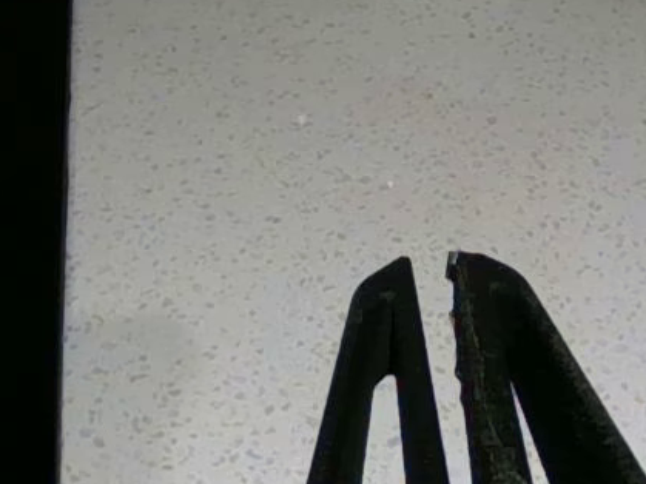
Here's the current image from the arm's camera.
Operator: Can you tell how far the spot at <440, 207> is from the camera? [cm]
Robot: 39.6cm
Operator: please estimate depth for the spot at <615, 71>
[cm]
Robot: 43.9cm
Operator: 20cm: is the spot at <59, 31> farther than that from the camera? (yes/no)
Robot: Yes
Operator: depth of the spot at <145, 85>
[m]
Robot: 0.449m
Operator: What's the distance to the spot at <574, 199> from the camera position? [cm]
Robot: 39.4cm
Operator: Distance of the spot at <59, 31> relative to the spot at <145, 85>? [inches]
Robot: 2.1in
